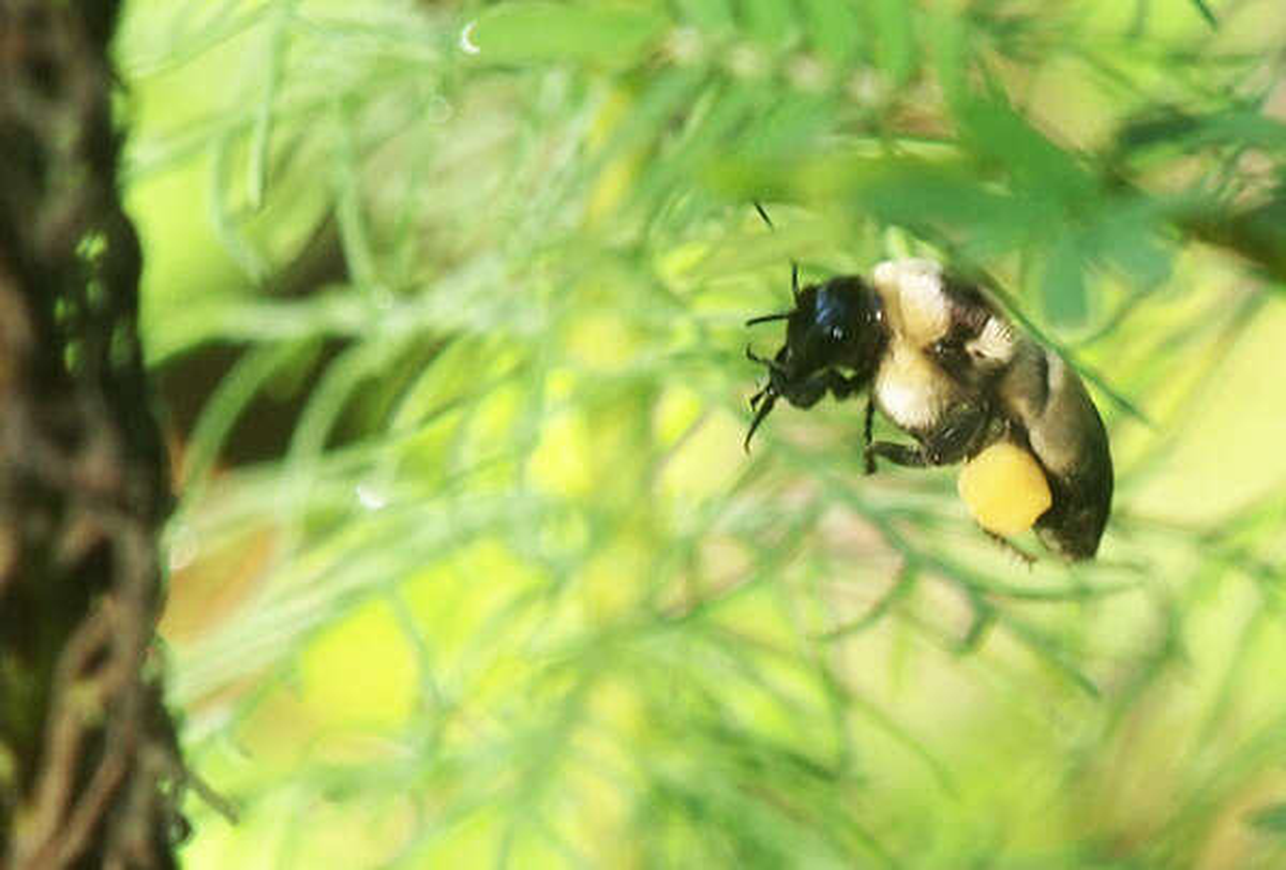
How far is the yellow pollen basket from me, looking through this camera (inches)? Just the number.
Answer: 5.1
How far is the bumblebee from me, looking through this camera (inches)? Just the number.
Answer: 5.2
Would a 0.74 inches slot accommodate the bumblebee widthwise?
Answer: Yep
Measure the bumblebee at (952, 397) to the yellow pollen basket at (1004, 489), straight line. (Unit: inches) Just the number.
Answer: 0.2
